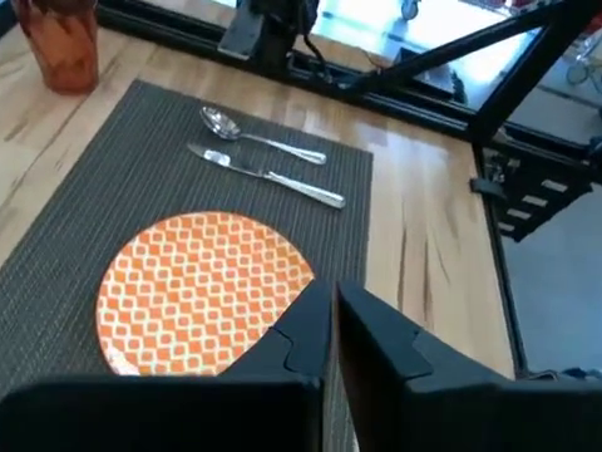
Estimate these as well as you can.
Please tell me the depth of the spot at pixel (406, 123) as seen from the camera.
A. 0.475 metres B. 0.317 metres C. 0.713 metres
C

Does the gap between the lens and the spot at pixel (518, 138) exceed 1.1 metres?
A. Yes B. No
B

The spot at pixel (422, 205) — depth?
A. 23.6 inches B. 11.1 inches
A

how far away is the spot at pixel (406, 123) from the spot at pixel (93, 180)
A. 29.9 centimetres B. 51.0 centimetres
B

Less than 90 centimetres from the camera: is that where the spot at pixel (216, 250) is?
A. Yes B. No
A

